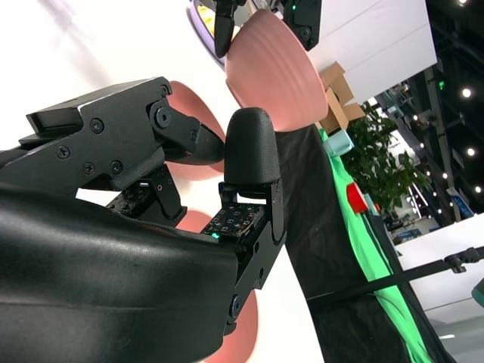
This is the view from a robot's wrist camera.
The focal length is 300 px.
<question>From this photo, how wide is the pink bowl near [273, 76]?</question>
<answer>3 in</answer>
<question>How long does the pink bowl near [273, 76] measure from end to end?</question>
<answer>4 in</answer>
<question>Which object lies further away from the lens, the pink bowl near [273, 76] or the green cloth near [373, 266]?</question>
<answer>the green cloth</answer>
